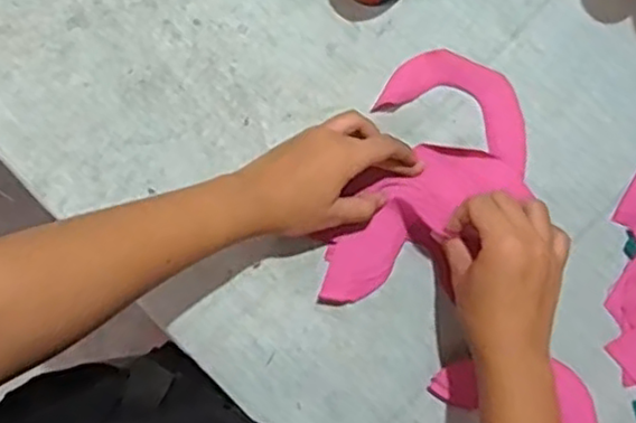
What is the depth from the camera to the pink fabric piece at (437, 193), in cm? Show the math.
Edge pixels: (440, 50), (357, 302)
True span parallel to the image plane ≈ 20.1 cm
Span in the image = sqrt((440 - 357)^2 + (302 - 50)^2) = 265 px
Focal length ≈ 740 px
Distance = focal length * true span / span in the image = 740 * 20.1 / 265 = 56.1 cm
